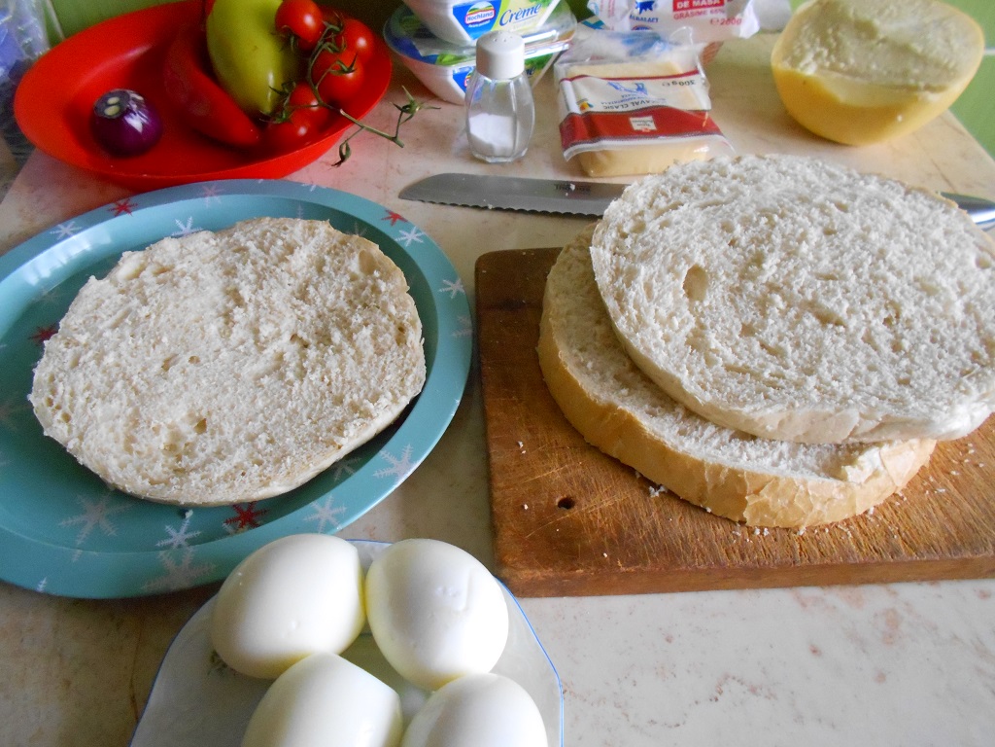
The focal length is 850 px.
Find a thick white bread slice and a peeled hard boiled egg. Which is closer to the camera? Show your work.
Thick white bread slice: at (230, 362), depth ≈ 40.3 cm
Peeled hard boiled egg: at (289, 604), depth ≈ 29.7 cm
Comparison: 29.7 < 40.3
Closer to the camera: peeled hard boiled egg
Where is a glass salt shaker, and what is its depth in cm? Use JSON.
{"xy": [499, 99], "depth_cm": 52.2}
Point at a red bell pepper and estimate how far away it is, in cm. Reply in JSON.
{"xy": [204, 92], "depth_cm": 50.7}
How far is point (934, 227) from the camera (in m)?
0.423
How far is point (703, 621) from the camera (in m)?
0.361
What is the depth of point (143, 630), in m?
0.348
